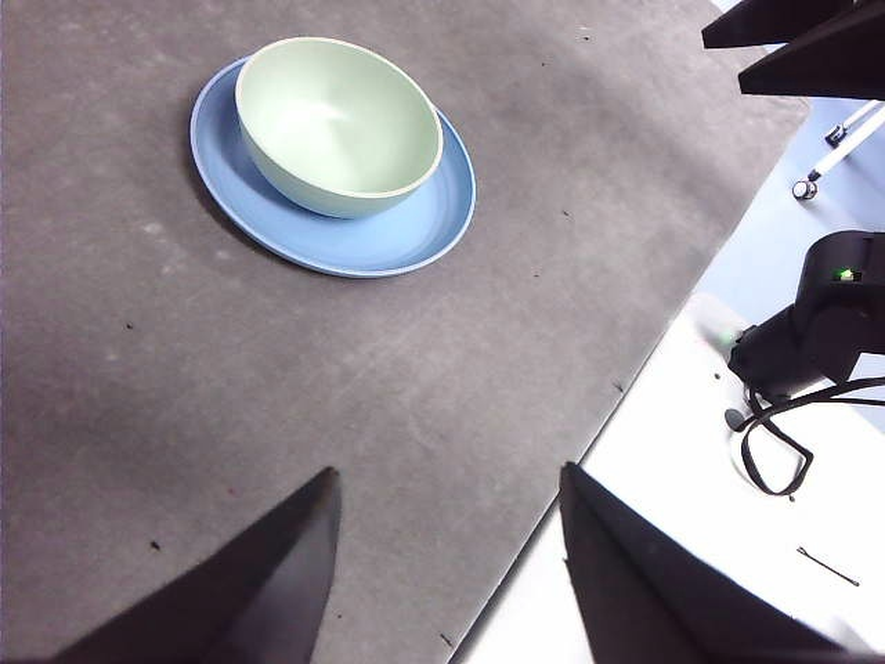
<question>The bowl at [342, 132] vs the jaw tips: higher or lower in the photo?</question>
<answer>Higher.</answer>
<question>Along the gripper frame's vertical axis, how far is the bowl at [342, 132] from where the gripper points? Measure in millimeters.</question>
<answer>Up 47 millimeters.</answer>
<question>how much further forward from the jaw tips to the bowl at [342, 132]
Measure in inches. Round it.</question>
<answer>16 inches.</answer>
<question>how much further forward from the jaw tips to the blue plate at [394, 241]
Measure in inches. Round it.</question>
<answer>13 inches.</answer>
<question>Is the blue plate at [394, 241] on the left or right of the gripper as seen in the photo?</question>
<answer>Left.</answer>
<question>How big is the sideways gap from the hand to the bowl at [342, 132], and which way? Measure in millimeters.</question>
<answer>Left 85 millimeters.</answer>
